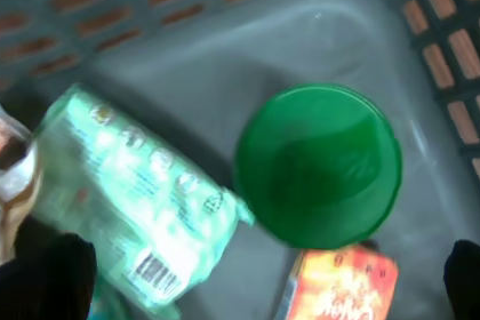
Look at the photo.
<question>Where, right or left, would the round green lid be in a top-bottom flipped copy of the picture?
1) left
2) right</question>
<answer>2</answer>
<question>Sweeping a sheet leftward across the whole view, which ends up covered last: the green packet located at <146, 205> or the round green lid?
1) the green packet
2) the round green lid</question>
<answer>1</answer>
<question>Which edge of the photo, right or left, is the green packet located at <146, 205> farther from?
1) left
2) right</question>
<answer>2</answer>
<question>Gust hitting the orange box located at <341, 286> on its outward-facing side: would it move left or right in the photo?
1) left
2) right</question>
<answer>1</answer>
